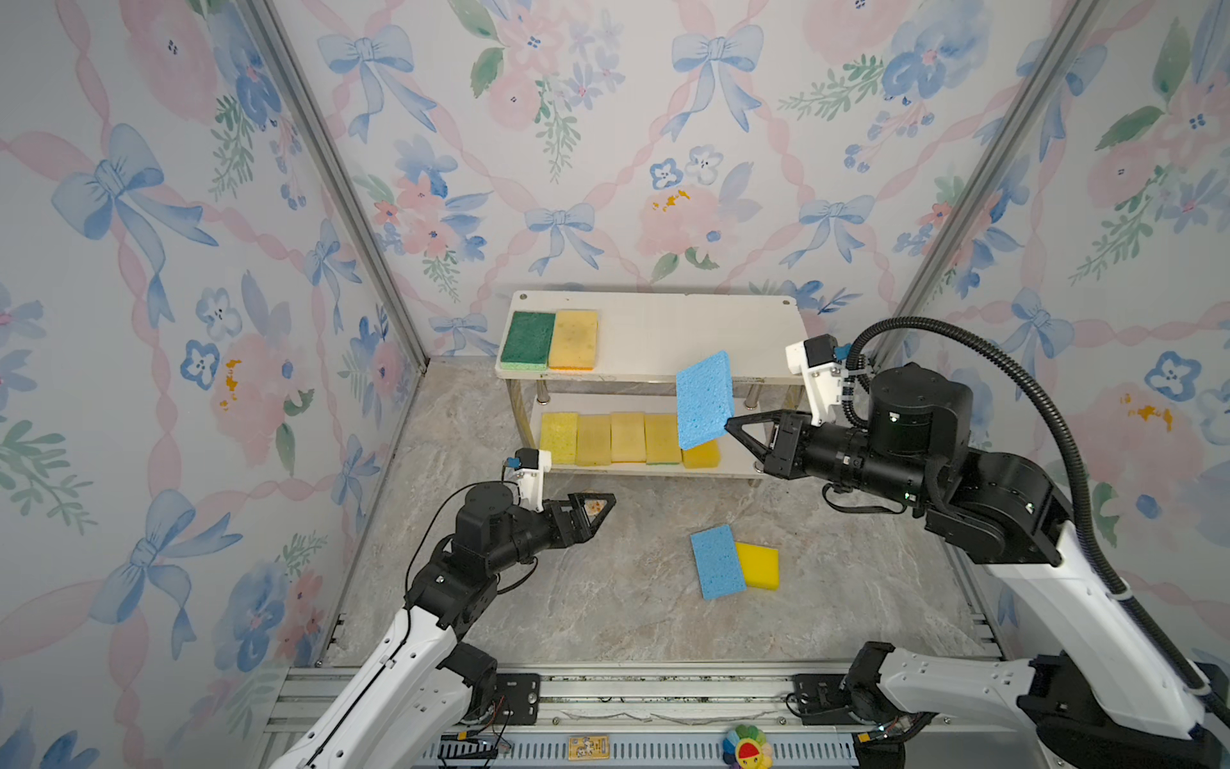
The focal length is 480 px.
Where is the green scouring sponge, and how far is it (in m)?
(528, 338), 0.749 m
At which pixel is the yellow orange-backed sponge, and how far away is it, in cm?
(628, 440), 97.5 cm
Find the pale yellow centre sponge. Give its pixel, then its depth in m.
(594, 430), 0.991 m
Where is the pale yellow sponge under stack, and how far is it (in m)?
(574, 347), 0.740 m
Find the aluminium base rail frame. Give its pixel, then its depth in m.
(717, 716), 0.757 m
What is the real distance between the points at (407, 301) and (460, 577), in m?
0.782
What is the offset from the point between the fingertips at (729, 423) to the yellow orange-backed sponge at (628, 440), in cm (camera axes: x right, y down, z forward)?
-11.4, 4.6, 41.5
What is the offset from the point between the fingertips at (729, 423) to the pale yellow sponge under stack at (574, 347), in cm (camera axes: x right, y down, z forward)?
-20.0, -11.3, 18.1
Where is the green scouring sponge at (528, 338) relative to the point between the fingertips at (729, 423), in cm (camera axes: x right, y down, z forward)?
-27.2, -12.9, 19.0
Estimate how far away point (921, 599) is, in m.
0.860
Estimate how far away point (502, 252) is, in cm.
103.8
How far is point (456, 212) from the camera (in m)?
0.963
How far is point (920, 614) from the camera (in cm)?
84.6
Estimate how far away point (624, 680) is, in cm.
78.5
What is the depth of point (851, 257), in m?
1.049
